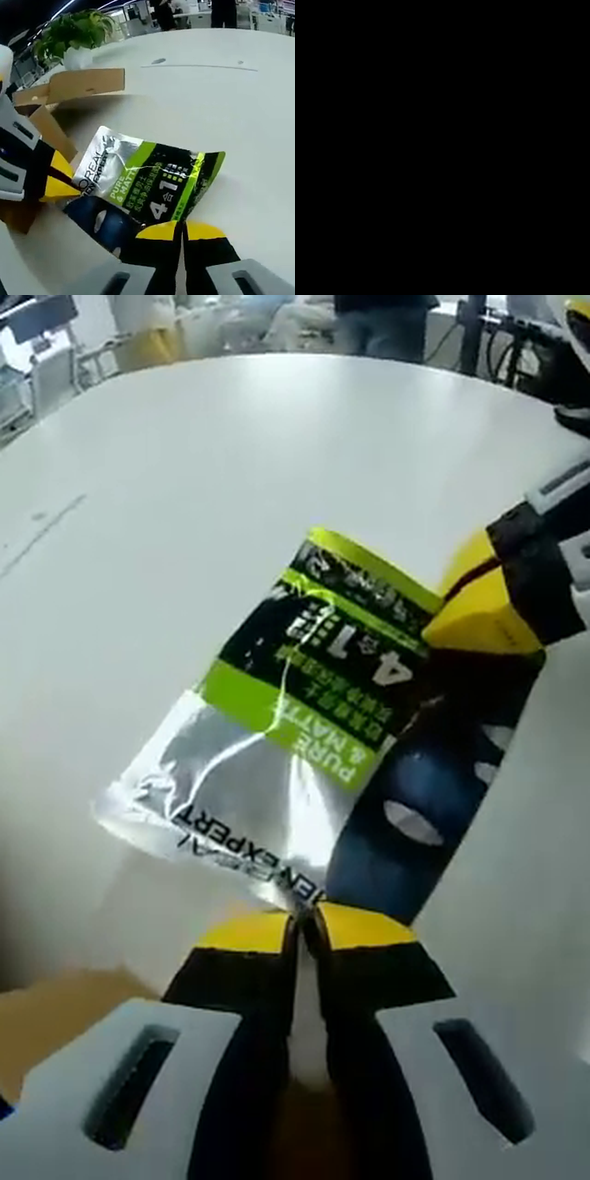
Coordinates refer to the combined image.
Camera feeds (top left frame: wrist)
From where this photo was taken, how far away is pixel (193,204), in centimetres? around 12.8 cm
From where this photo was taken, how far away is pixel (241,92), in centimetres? around 21.8 cm
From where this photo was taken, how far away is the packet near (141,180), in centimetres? around 15.2 cm
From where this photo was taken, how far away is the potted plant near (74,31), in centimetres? around 50.2 cm
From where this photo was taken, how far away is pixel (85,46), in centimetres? around 57.3 cm
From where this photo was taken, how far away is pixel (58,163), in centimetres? around 15.7 cm
